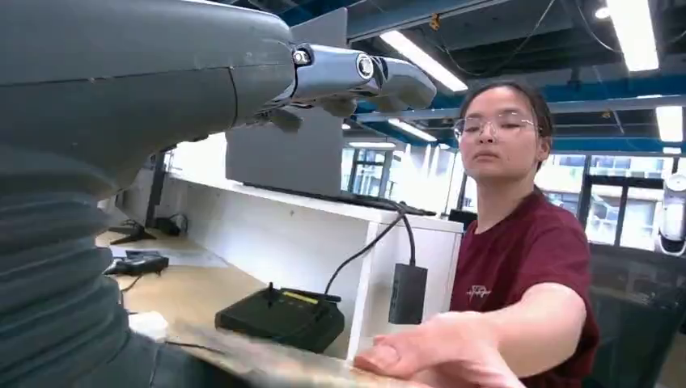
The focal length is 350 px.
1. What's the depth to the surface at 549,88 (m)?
3.655 m
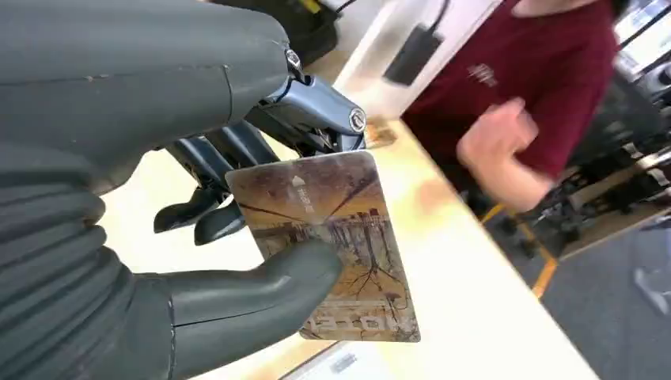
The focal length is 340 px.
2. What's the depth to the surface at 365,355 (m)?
0.332 m
